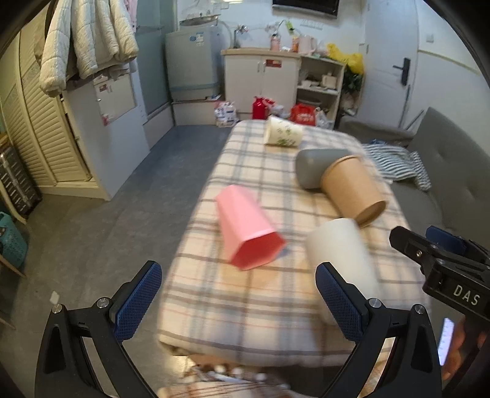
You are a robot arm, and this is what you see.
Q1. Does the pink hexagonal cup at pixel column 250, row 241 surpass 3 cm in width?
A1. yes

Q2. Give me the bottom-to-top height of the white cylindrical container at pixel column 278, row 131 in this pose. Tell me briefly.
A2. Its top is 6.5 cm up.

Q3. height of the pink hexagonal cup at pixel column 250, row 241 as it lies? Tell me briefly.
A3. I'd say 6.1 cm.

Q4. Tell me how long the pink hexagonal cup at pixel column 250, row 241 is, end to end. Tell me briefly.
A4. close to 10.6 cm

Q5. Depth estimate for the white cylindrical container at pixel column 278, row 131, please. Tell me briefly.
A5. I'd say 38.9 cm.

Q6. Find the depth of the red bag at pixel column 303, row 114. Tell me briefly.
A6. Depth: 155.4 cm.

